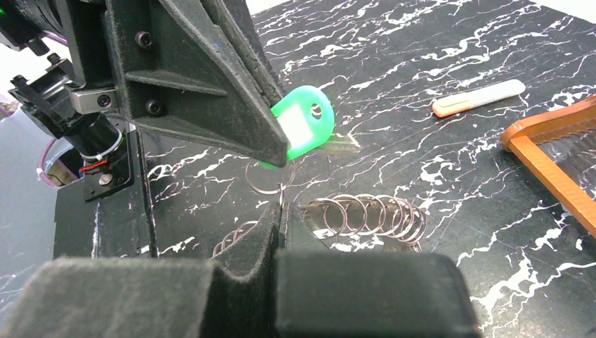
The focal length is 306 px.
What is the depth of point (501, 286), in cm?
26.3
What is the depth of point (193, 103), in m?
0.14
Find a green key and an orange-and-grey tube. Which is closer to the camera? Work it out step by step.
Green key: pixel (302, 131), depth ~ 11.2 cm
Orange-and-grey tube: pixel (479, 100), depth ~ 39.1 cm
Comparison: 11.2 < 39.1
Answer: green key
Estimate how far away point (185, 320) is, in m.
0.03
